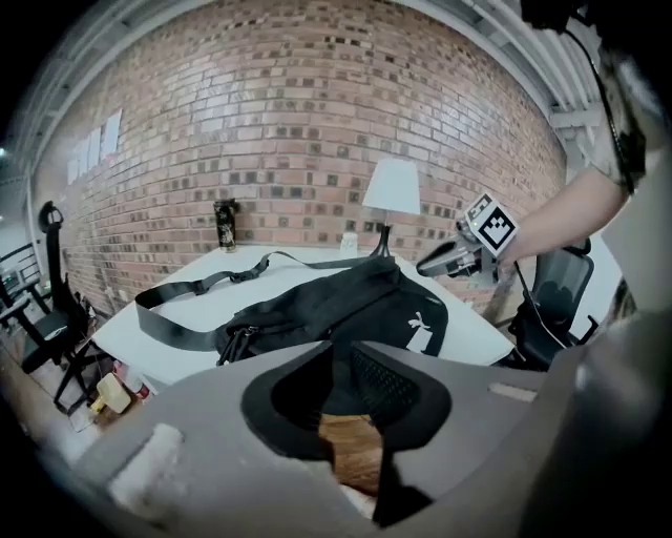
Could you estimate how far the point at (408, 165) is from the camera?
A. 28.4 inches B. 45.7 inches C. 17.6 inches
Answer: C
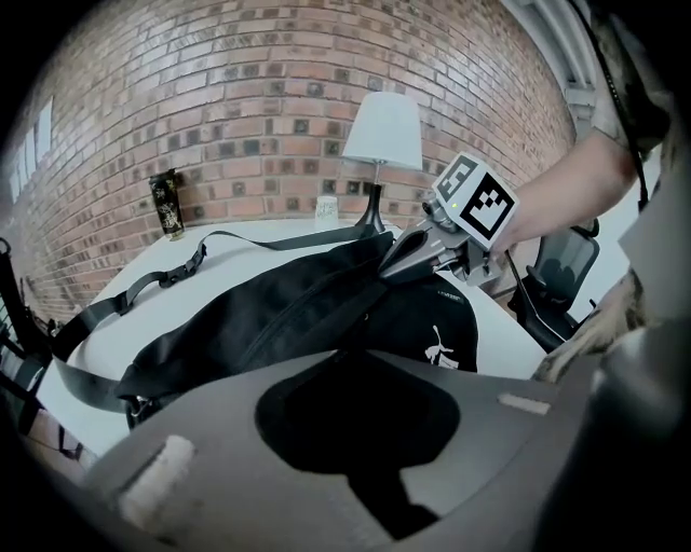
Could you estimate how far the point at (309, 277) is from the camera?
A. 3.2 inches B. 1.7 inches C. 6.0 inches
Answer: C
